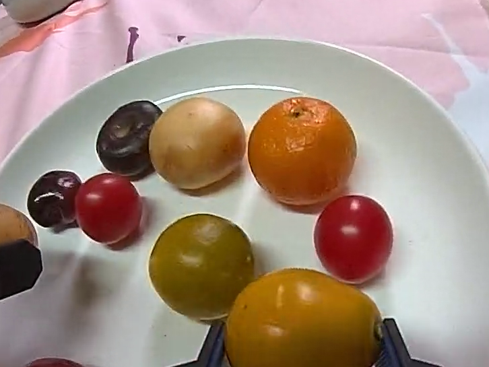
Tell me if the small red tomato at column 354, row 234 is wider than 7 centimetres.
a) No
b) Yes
a
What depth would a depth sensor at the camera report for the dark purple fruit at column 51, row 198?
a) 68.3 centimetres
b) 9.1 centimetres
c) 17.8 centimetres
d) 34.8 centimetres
c
